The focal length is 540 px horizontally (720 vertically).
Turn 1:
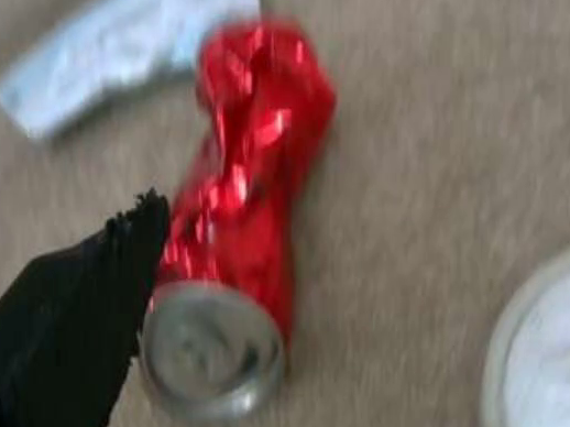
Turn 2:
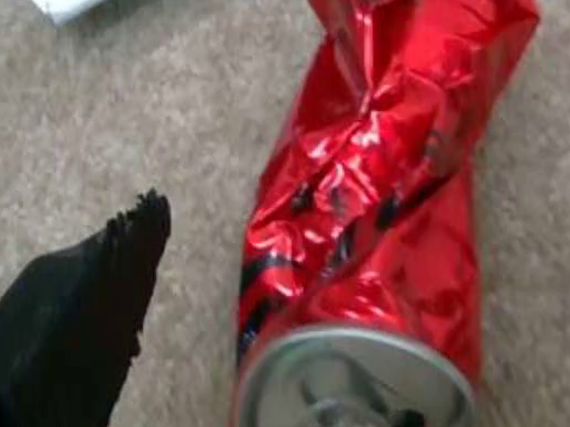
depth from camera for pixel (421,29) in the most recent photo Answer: I'd estimate 5.2 inches.
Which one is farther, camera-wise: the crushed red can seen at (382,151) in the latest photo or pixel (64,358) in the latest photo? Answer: The crushed red can seen at (382,151) in the latest photo is further.
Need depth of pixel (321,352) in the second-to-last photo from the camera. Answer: 8.4 inches from the camera.
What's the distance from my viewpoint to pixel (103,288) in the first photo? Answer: 3.9 inches.
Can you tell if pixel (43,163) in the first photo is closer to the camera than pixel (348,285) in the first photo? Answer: no
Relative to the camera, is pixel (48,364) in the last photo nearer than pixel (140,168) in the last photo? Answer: yes
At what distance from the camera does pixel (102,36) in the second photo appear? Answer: Close to 8.8 inches.
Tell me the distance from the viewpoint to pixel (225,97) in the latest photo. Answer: Somewhere near 7.7 inches.
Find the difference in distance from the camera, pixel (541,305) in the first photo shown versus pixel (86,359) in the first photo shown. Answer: Roughly 2.9 inches.
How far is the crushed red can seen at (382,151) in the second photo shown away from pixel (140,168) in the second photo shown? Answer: Looks like 4.0 inches.
